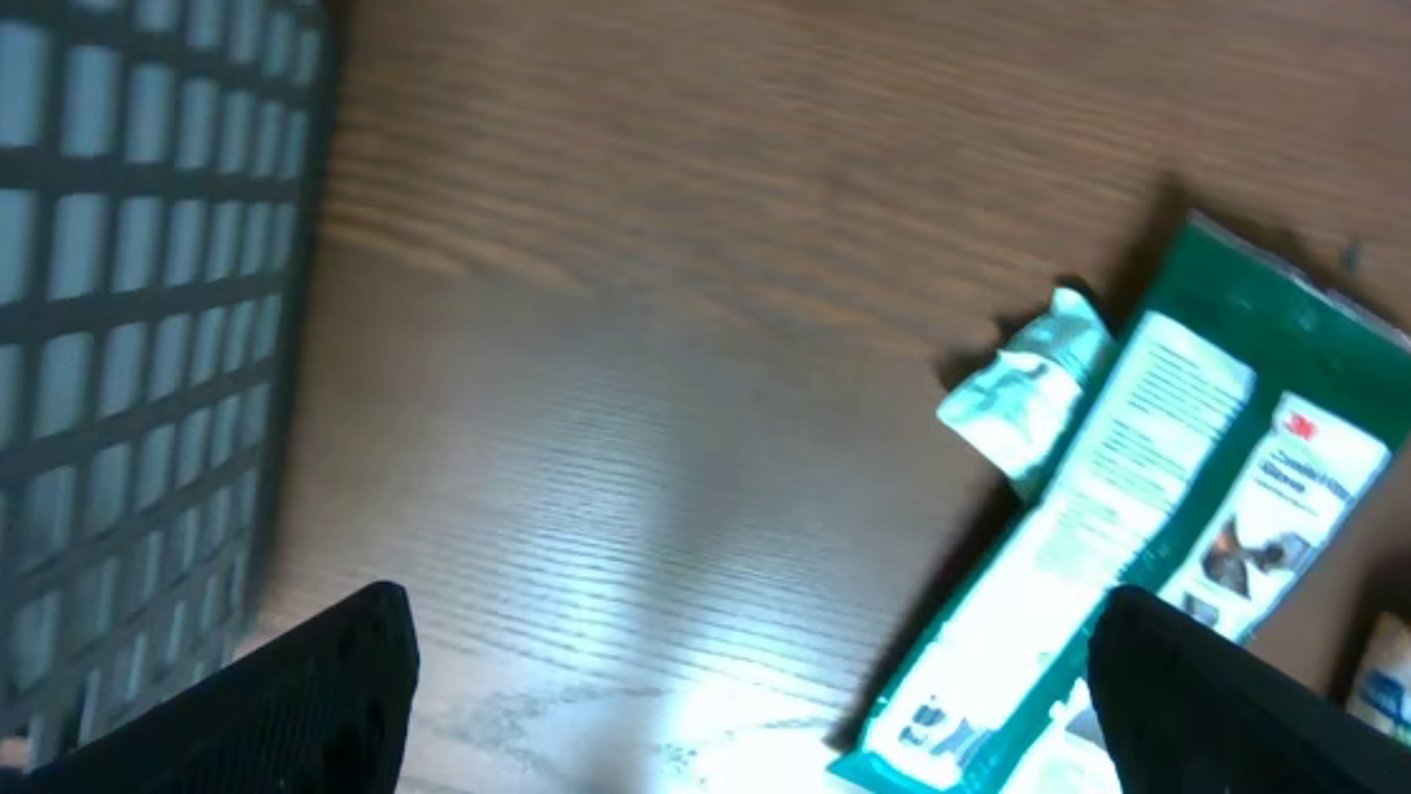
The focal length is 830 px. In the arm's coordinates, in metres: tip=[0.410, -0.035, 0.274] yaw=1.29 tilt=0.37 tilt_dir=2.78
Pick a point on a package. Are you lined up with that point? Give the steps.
Package: at (1250, 415)
Where the gripper would land: (721, 358)
Error right in the picture: about 0.218 m
Error up in the picture: about -0.017 m
Picture right, in the arm's axes = (cos(yaw), sin(yaw)) = (cos(1.29), sin(1.29)) = (0.277, 0.961)
Picture up, in the arm's axes = (-sin(yaw), cos(yaw)) = (-0.961, 0.277)
Move = error right * picture right + error up * picture up = 0.218 * (0.277, 0.961) + (-0.017) * (-0.961, 0.277) = (0.077, 0.205) m
Target = tip + move = (0.410, -0.035) + (0.077, 0.205) = (0.487, 0.170) m
Length of the move = sqrt(0.077^2 + 0.205^2) = 0.219 m
Lined up (within 0.02 m)? 0.219 >= 0.02, so no
